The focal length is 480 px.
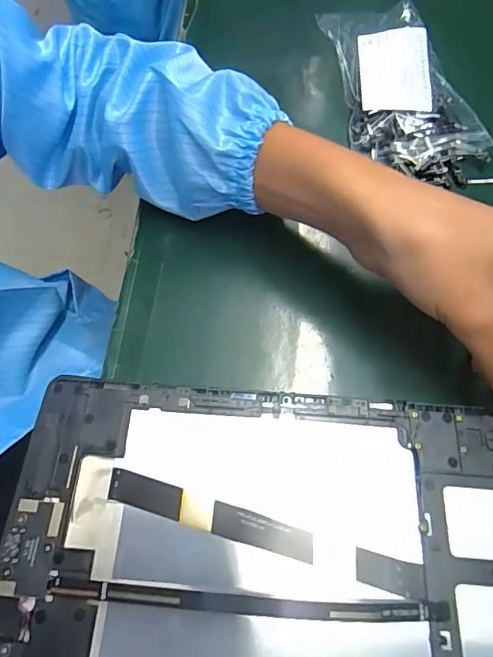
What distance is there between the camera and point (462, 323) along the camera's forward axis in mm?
221

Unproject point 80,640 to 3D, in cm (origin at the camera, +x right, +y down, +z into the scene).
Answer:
(-6.7, 12.4, 21.3)

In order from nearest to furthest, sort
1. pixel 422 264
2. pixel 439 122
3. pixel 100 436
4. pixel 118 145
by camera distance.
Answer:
pixel 422 264, pixel 100 436, pixel 118 145, pixel 439 122

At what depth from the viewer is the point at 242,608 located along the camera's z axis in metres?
0.210

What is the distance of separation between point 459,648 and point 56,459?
18.9 cm

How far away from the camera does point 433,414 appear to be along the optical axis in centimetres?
24.6

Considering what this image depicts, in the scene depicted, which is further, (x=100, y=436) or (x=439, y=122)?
(x=439, y=122)

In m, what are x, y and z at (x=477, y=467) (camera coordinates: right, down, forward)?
(0.108, 0.063, 0.238)

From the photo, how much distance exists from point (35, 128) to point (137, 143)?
0.063 m

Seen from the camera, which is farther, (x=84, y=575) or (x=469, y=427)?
(x=469, y=427)

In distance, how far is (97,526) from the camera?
227mm

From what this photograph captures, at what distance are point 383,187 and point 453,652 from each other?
19.6 centimetres

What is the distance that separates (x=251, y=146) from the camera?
0.805ft

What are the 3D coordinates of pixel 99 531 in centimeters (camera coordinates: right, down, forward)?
(-6.6, 8.8, 22.6)

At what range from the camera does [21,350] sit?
0.349 meters

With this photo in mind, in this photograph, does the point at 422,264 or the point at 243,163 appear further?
the point at 243,163

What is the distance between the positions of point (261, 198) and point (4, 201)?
1.059 m

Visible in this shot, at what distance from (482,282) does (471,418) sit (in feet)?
0.234

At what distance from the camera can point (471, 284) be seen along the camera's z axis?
21.2 cm

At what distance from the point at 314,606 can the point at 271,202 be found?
0.191 m

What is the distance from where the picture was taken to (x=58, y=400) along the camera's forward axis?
24.6 cm

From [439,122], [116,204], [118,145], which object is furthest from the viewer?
[116,204]

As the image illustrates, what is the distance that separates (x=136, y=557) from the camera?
0.729 ft
